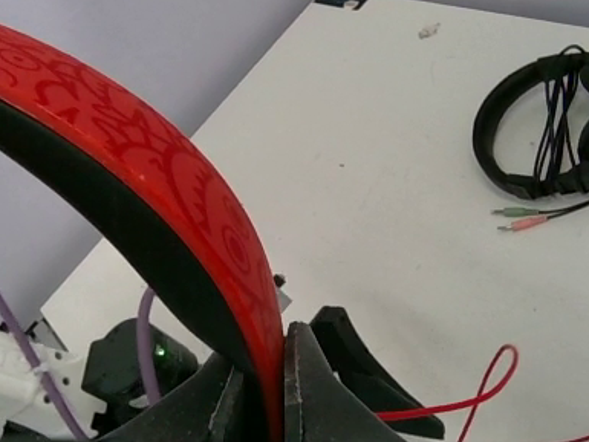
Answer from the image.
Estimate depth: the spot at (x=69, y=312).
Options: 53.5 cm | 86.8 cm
86.8 cm
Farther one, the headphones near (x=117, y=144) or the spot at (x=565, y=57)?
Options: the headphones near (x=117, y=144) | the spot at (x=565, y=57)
the spot at (x=565, y=57)
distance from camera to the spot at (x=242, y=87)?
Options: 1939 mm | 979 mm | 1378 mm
979 mm
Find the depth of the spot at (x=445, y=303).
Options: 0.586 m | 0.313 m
0.586 m
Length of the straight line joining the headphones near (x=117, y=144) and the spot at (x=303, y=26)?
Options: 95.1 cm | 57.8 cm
95.1 cm
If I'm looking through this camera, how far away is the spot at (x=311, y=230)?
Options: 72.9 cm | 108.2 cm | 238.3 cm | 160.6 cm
72.9 cm
